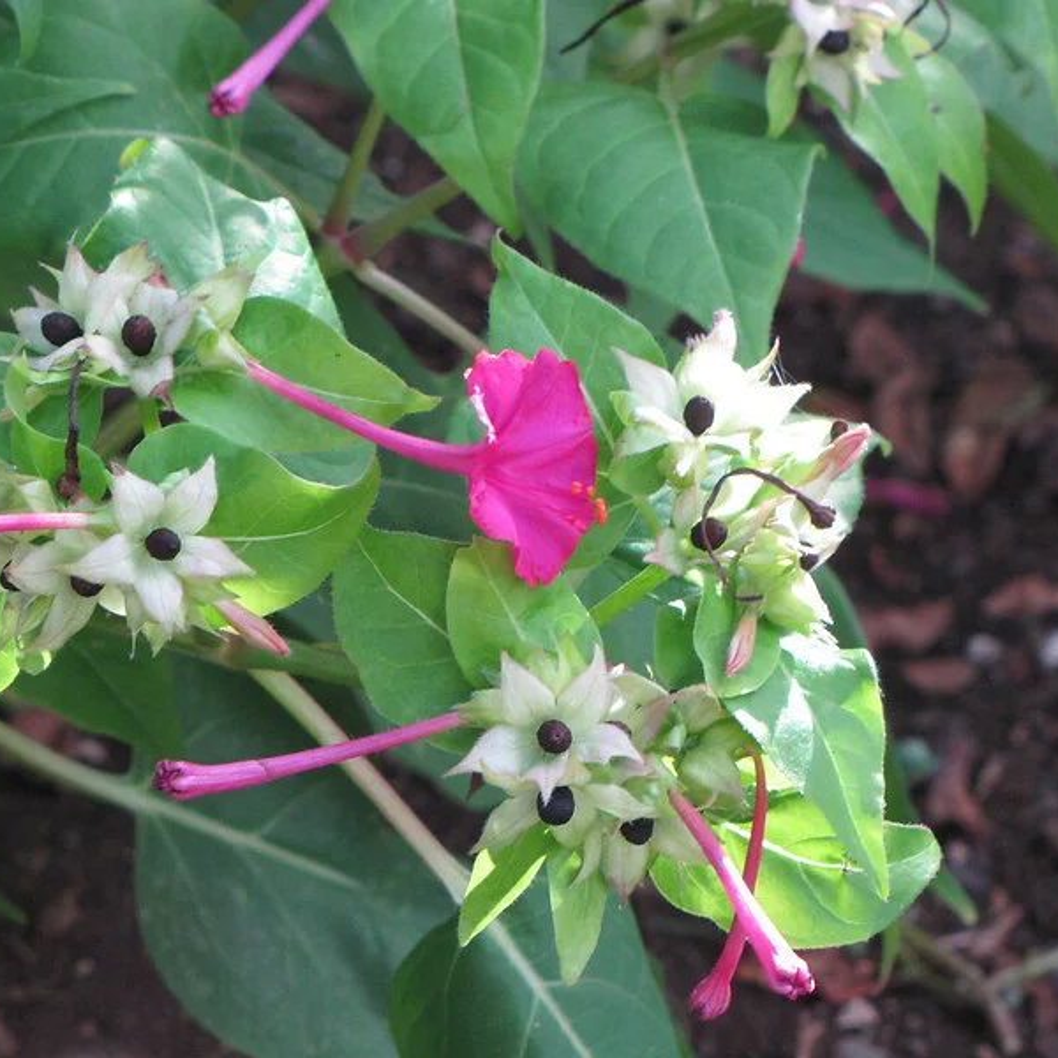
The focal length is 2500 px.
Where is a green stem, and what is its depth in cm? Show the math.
Pixel: (367, 780)
Edge pixels: (268, 672), (464, 889)
Apparent size = sqrt((464 - 268)^2 + (889 - 672)^2) = 292 px
Real size ≈ 3.9 cm
Depth = focal length * real size / apparent size = 2500 * 3.9 / 292 = 33.4 cm
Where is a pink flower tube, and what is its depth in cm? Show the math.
Pixel: (508, 459)
Edge pixels: (251, 364), (603, 505)
Apparent size = sqrt((603 - 251)^2 + (505 - 364)^2) = 379 px
Real size ≈ 4.2 cm
Depth = focal length * real size / apparent size = 2500 * 4.2 / 379 = 27.7 cm
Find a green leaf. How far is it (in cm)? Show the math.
Pixel: (670, 194)
Edge pixels: (533, 117), (787, 261)
Apparent size = sqrt((787 - 533)^2 + (261 - 117)^2) = 292 px
Real size ≈ 4.0 cm
Depth = focal length * real size / apparent size = 2500 * 4.0 / 292 = 34.2 cm
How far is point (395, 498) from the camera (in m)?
0.367
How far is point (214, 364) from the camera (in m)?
0.276
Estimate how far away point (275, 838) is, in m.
0.412
